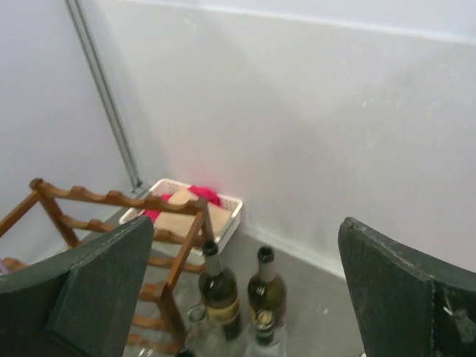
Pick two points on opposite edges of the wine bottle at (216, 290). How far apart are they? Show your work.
True size: about 6.9 cm
Opposite edges: (201, 295), (236, 285)
Size in the image = sqrt((236 - 201)^2 + (295 - 285)^2) = 36 px
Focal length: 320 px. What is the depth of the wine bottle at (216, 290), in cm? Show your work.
Depth = focal length * true size / size in the image = 320 * 6.9 / 36 = 61.3 cm
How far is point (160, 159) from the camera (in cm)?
103.5
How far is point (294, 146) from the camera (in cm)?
70.9
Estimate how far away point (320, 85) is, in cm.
59.1
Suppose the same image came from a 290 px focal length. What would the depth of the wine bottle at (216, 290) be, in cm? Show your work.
Depth = focal length * true size / size in the image = 290 * 6.9 / 36 = 55.6 cm
